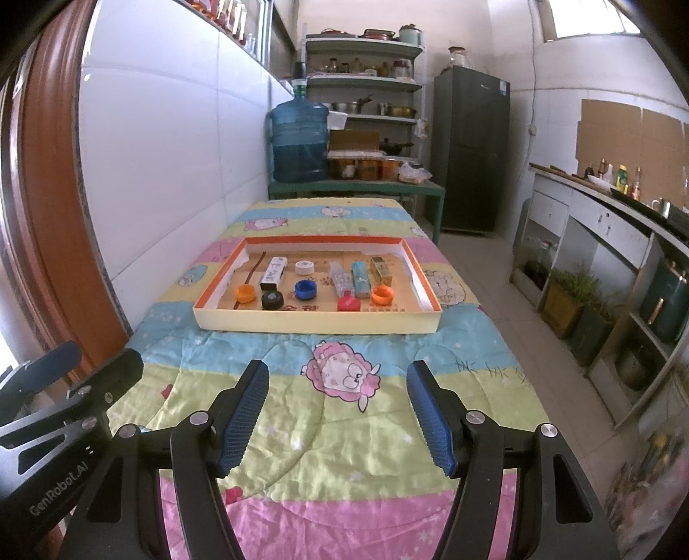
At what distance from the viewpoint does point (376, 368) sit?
262mm

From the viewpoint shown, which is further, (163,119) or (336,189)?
(336,189)

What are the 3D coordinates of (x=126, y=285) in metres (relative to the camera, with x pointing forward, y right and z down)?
(0.286, -0.302, -0.013)

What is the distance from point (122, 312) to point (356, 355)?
0.322 m

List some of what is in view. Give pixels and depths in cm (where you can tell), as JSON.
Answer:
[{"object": "light blue box", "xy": [361, 279], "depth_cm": 37.8}, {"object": "white cap", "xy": [304, 266], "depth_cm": 40.7}, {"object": "counter", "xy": [603, 207]}, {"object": "cartoon sheep cloth", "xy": [345, 379], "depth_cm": 25.0}, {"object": "gold box", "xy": [381, 269], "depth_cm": 39.4}, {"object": "dark fridge", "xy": [472, 151], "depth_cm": 172.0}]

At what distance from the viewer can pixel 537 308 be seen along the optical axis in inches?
45.26

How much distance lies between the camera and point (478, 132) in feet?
5.316

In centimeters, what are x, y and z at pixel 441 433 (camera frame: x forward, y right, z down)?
(7.1, 3.2, 4.3)

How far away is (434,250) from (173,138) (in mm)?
562

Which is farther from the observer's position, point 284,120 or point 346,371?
point 284,120

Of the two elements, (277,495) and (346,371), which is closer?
(277,495)

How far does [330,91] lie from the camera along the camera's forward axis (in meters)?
1.842

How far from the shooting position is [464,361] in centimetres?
26.8

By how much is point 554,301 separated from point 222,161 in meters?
1.494

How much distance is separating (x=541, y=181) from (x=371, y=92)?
1655 mm

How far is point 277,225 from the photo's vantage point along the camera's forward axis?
62.9cm

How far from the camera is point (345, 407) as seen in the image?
22.3cm

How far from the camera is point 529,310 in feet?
3.901
